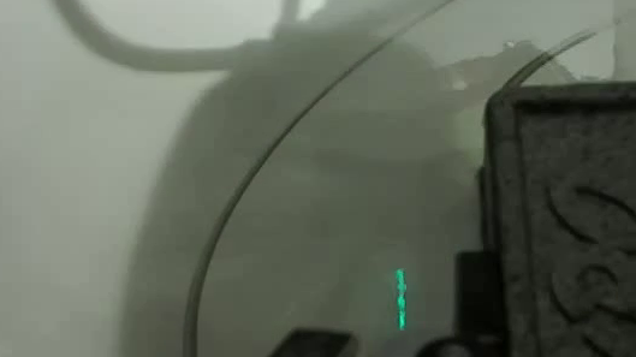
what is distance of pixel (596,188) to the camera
It's 15.8 cm away.
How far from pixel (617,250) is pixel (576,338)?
2.0 cm
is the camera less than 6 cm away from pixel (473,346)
no
